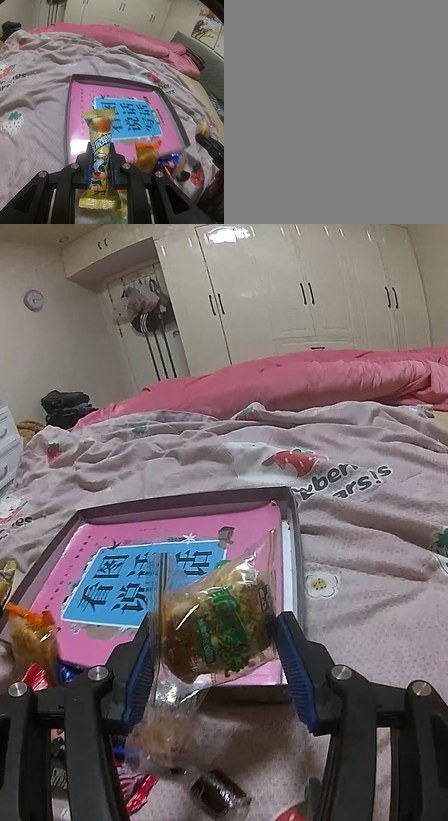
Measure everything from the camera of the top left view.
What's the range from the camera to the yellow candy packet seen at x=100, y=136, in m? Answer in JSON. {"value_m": 0.105}
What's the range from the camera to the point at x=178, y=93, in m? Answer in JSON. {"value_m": 0.413}
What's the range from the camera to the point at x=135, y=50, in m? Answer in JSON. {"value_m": 0.653}
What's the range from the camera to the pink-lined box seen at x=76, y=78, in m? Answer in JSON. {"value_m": 0.266}
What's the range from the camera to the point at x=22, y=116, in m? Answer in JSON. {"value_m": 0.172}
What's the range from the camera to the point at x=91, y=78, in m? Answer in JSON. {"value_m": 0.280}
